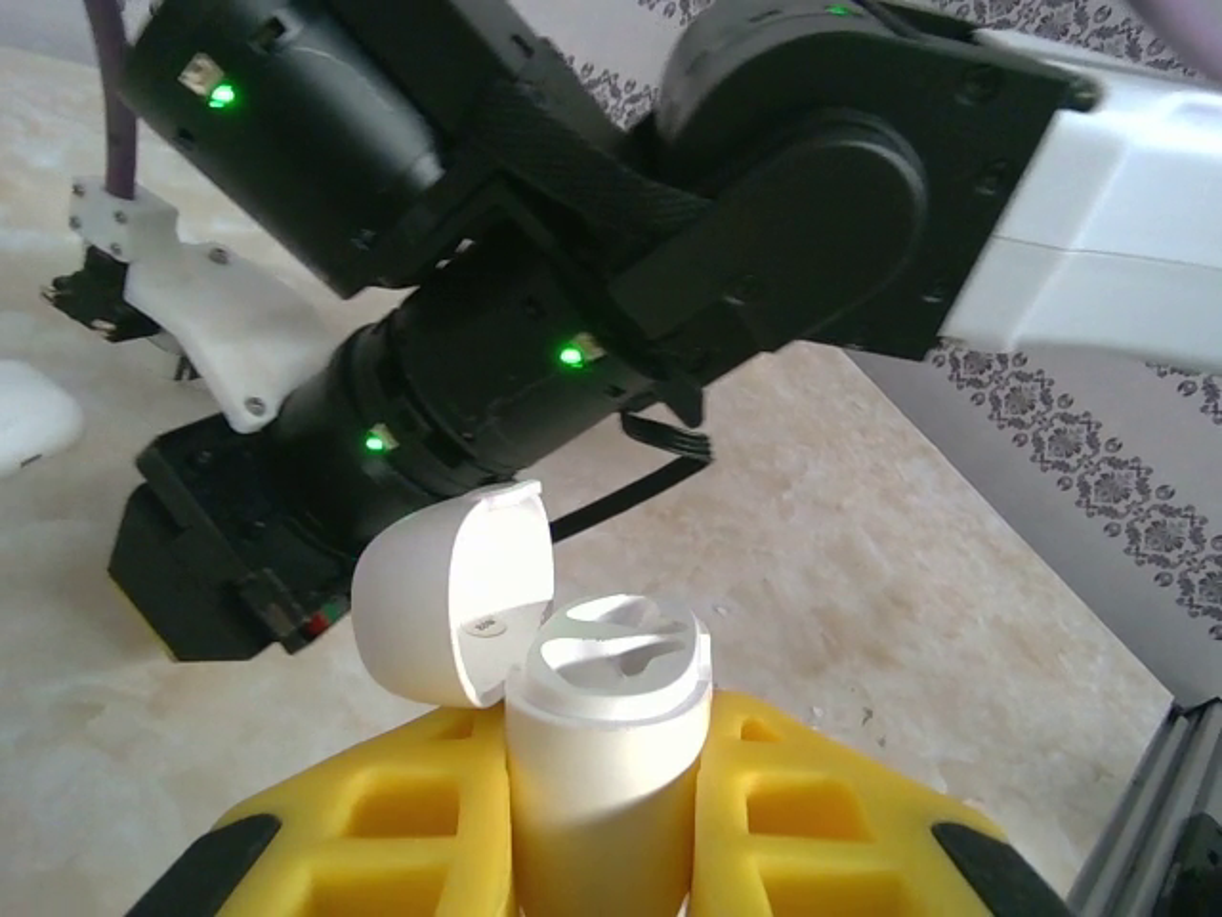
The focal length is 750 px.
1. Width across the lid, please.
2.1 centimeters.
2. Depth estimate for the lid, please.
7.1 centimeters.
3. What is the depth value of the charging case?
7.0 centimeters.
